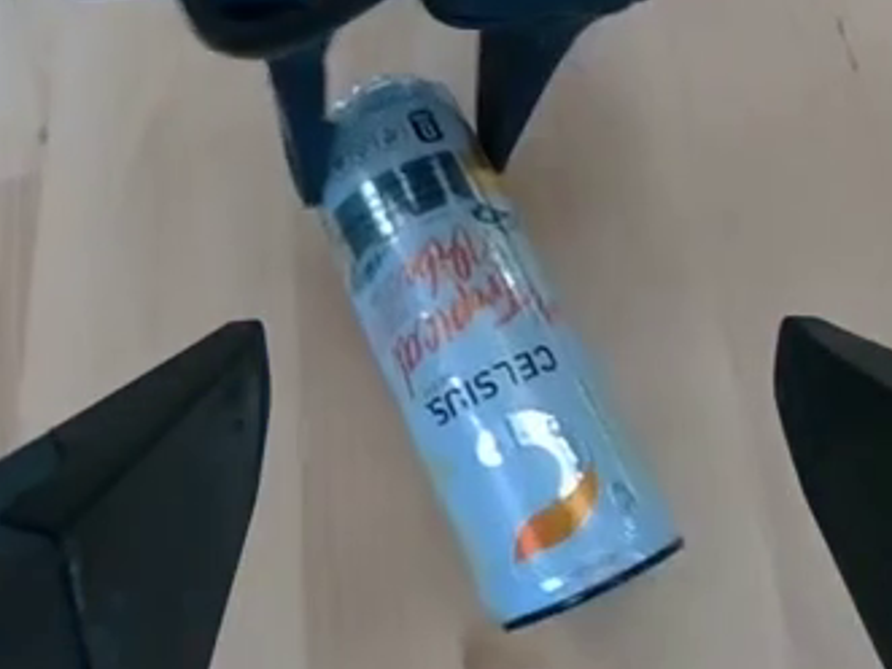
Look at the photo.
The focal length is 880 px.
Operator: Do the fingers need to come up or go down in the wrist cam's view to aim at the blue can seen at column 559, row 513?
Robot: down
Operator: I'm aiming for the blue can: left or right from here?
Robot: right
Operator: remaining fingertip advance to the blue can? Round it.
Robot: 3 inches
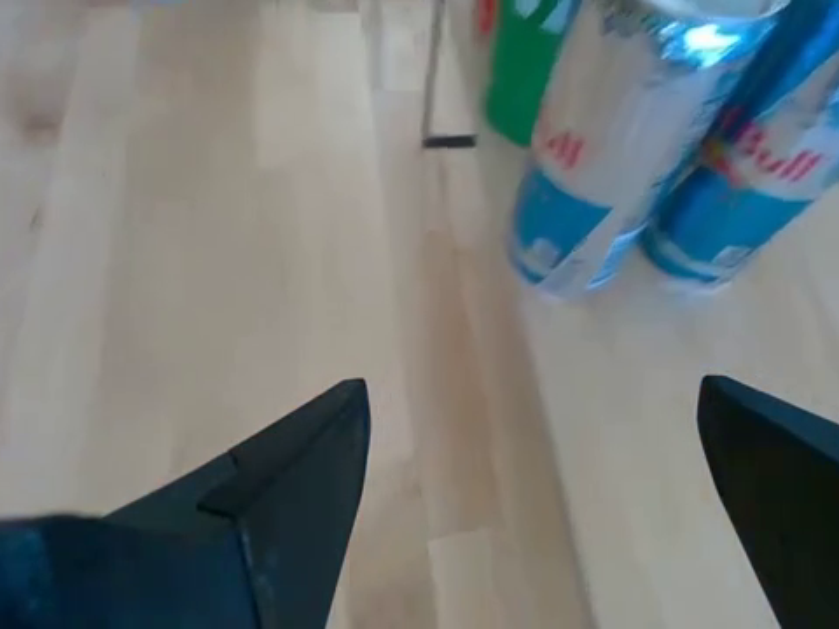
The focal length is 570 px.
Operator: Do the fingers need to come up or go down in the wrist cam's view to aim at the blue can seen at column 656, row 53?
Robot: up
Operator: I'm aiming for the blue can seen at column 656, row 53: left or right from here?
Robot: right
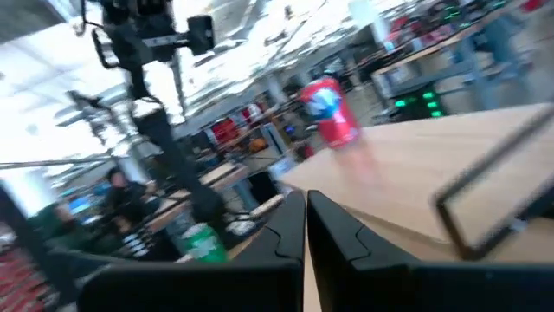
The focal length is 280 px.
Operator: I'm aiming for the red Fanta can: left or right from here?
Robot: right
